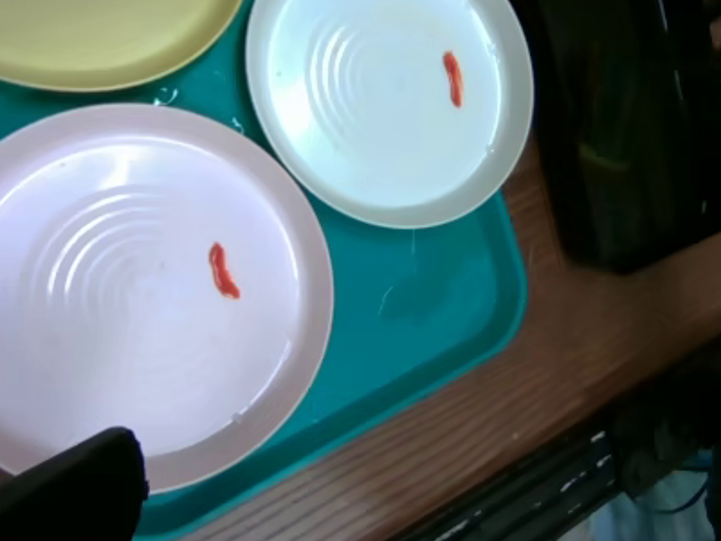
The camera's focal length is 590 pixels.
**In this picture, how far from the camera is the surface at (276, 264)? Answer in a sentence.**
Measured from the camera, the surface at (276, 264) is 336 mm away.

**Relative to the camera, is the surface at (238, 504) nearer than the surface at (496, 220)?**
Yes.

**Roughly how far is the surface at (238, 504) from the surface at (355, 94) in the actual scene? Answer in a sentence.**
distance from the surface at (238, 504) to the surface at (355, 94) is roughly 240 mm

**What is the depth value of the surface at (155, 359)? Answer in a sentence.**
The distance between the camera and the surface at (155, 359) comes out to 310 mm.

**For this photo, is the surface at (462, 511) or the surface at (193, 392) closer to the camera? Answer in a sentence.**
Checking the surface at (462, 511) against the surface at (193, 392), the one with less depth is the surface at (193, 392).

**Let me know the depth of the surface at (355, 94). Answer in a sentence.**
The distance between the camera and the surface at (355, 94) comes out to 355 mm.

